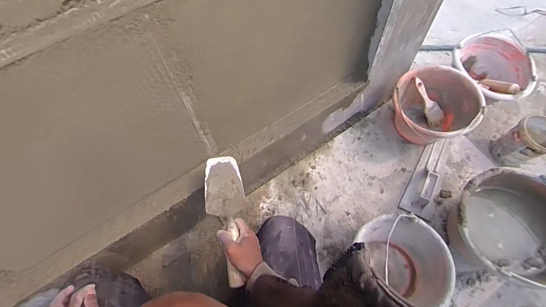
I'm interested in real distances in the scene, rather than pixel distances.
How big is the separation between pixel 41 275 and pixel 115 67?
0.535 meters

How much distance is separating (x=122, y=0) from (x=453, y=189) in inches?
38.64

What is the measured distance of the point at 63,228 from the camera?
25.19 inches

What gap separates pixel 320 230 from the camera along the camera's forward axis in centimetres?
87.5

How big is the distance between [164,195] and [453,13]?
1.261 metres

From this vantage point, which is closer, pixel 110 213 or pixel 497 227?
pixel 110 213

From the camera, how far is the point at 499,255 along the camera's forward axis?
2.515 feet

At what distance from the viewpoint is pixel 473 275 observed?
0.827 m

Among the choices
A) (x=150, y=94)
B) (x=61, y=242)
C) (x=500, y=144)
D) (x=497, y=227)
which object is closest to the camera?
(x=150, y=94)

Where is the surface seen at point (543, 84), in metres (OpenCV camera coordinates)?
(0.991, -0.252, 1.077)

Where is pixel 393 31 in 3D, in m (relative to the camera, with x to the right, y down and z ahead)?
(0.297, -0.302, 0.728)

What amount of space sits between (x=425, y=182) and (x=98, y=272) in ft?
2.909

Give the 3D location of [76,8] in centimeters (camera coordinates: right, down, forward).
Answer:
(-23.6, -17.5, 35.4)

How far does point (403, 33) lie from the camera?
29.97 inches

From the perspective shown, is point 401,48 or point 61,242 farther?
point 401,48

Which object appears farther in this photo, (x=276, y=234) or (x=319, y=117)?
(x=319, y=117)

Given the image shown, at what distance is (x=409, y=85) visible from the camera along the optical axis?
0.889 meters

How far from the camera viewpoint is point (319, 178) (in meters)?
0.919

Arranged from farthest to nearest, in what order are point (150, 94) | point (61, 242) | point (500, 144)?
point (500, 144) → point (61, 242) → point (150, 94)

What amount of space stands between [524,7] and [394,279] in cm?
119.3

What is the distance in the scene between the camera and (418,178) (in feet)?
2.926

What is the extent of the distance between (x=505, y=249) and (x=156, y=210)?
0.880 meters

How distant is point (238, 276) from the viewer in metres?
0.571
